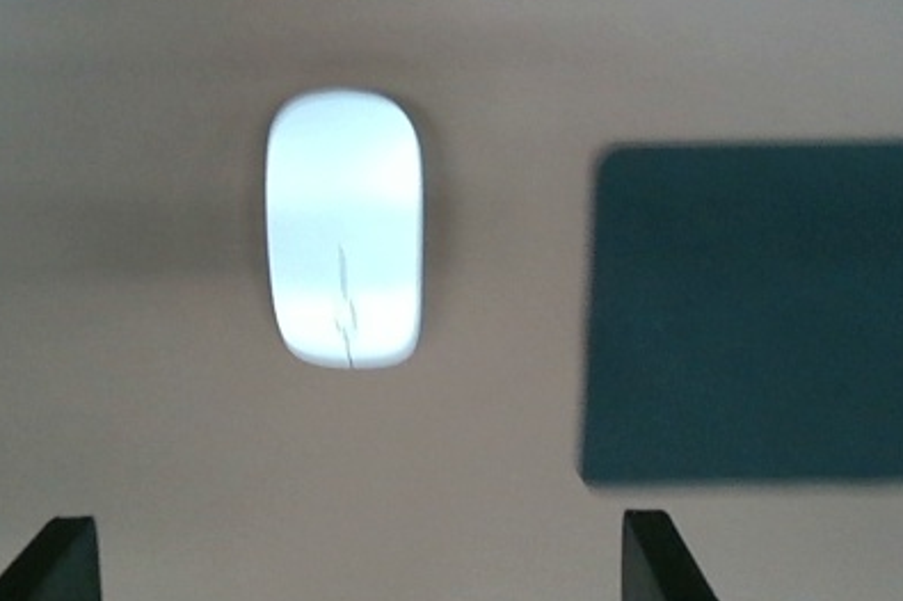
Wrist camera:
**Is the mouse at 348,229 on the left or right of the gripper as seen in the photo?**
Hmm, left.

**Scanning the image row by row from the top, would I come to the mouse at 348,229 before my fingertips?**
Yes.

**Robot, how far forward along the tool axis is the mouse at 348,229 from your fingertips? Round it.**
7in along the approach axis.

